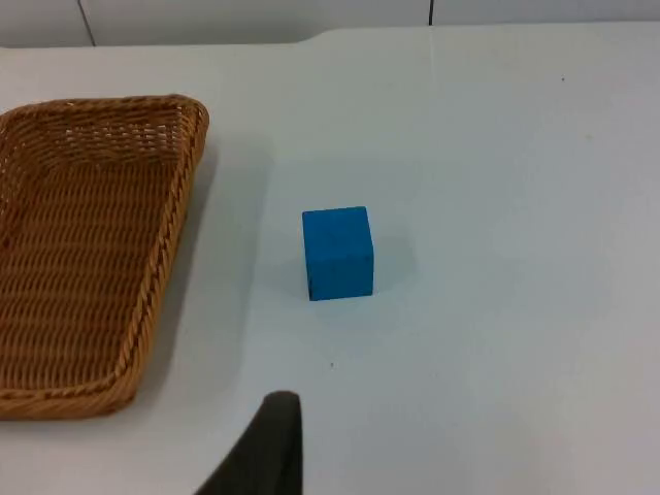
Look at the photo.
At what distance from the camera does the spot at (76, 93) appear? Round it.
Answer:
About 0.67 meters
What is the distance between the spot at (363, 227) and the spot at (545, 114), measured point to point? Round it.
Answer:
About 0.27 meters
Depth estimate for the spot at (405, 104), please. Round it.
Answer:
About 0.64 meters
